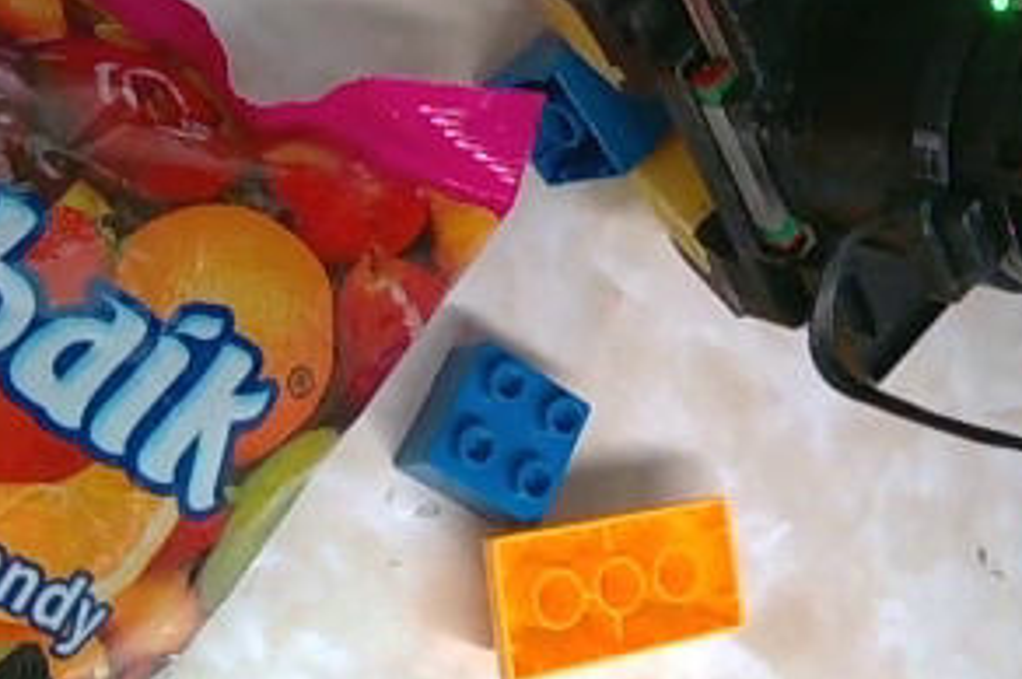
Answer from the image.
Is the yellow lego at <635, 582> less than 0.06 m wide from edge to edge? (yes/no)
yes
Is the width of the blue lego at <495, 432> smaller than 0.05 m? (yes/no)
yes
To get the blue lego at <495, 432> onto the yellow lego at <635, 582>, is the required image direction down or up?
down
